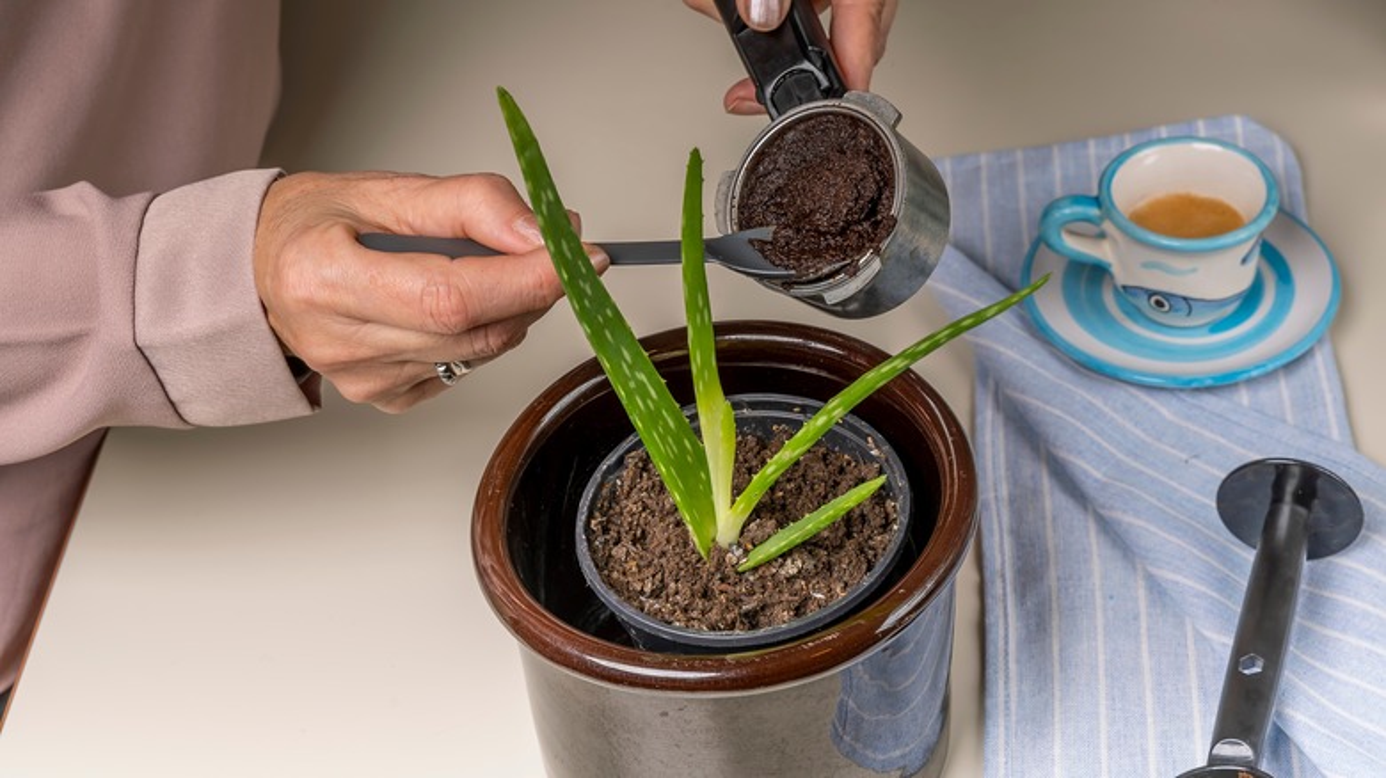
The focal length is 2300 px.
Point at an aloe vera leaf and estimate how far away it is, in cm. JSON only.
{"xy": [617, 341], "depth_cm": 64.9}
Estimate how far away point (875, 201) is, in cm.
73.9
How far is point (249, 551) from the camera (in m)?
0.85
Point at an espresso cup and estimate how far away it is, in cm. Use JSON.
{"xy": [1173, 226], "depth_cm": 89.6}
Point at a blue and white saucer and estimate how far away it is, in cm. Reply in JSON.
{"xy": [1205, 347], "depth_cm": 87.8}
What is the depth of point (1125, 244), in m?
0.87
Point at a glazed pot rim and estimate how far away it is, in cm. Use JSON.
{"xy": [743, 663], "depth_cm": 63.2}
